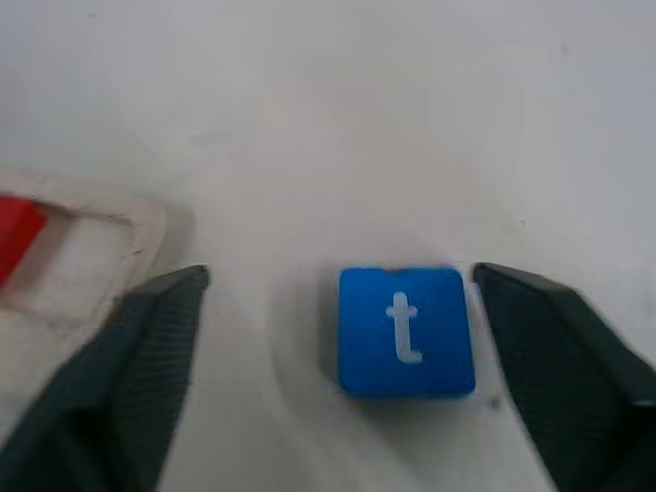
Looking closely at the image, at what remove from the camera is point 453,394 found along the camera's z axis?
3.89 inches

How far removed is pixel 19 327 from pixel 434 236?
135mm

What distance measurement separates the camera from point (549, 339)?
7.1 centimetres

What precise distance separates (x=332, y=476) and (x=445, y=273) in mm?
61

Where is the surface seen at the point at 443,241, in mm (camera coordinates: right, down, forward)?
(39, -1, 129)

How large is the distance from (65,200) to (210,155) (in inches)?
2.15

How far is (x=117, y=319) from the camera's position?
68 mm

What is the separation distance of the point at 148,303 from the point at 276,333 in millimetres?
55

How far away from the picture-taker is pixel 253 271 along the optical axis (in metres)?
0.130

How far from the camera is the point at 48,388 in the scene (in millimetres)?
60

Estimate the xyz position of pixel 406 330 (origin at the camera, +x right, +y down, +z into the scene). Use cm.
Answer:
(2.2, 2.3, 10.7)

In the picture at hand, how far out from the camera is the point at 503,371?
8.8 cm

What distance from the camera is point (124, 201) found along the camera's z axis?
5.68 inches

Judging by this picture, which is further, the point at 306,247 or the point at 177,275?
the point at 306,247

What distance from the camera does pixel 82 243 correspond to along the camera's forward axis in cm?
13.9

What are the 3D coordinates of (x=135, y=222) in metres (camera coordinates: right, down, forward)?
(-0.064, -0.008, 0.139)

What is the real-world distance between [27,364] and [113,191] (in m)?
0.063

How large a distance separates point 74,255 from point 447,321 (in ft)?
0.403

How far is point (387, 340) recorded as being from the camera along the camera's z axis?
10.6 cm
